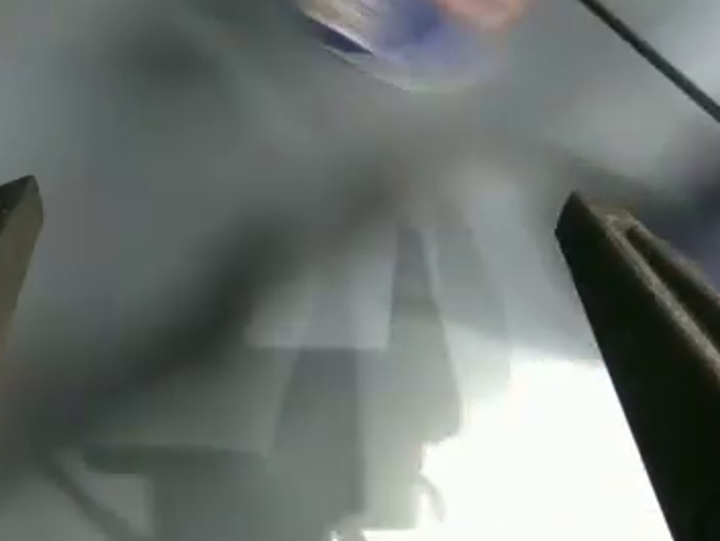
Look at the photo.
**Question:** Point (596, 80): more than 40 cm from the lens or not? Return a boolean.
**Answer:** False

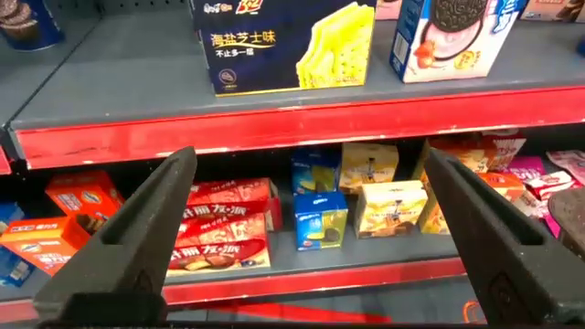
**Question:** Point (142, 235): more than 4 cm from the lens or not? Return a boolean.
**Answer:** True

